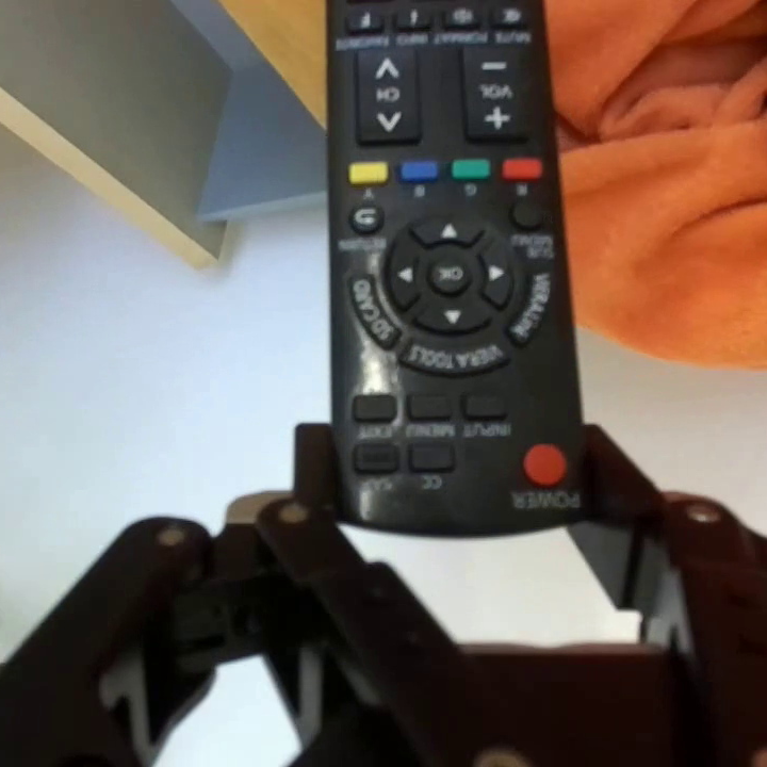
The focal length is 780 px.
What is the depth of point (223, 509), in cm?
62.6
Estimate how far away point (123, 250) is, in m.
0.773
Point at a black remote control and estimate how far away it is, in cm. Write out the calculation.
Pixel: (458, 419)
Opposite edges: (330, 269), (565, 263)
Apparent span = sqrt((565 - 330)^2 + (269 - 263)^2) = 235 px
Physical span: about 4.6 cm
Depth = focal length * physical span / apparent span = 780 * 4.6 / 235 = 15.3 cm
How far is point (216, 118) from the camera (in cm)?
68.3
